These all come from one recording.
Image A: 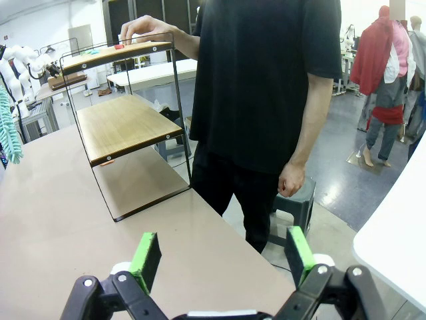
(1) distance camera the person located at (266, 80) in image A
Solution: approx. 52.4cm
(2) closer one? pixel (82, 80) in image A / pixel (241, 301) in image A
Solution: pixel (241, 301) in image A
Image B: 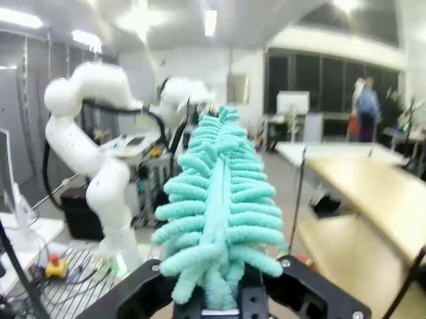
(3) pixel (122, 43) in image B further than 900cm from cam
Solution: no
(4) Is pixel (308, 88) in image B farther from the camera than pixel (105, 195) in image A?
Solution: yes
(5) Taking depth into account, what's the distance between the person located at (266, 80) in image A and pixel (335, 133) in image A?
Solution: approx. 253.8cm
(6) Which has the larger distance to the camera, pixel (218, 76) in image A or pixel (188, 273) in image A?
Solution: pixel (218, 76) in image A
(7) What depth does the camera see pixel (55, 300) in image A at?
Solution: approx. 32.7cm
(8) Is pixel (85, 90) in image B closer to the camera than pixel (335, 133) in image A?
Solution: yes
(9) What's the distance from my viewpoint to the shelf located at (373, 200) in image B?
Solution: approx. 31.3cm
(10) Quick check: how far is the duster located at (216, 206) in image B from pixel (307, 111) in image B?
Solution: approx. 578.5cm
